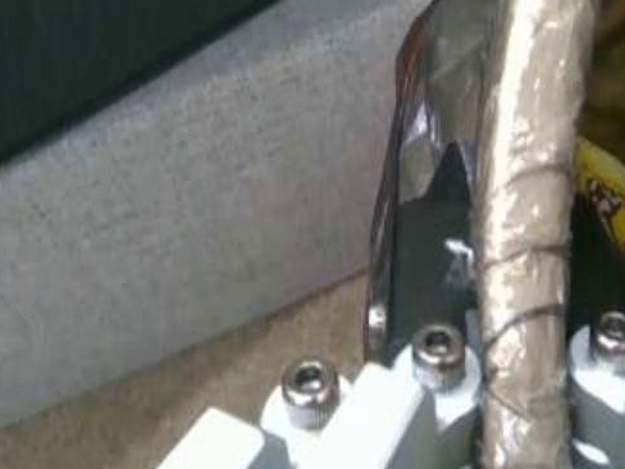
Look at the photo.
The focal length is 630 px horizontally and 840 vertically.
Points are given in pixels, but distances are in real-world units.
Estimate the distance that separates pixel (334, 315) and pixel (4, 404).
roughly 22 cm
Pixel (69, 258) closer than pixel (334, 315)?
yes
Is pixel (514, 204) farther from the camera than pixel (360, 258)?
no
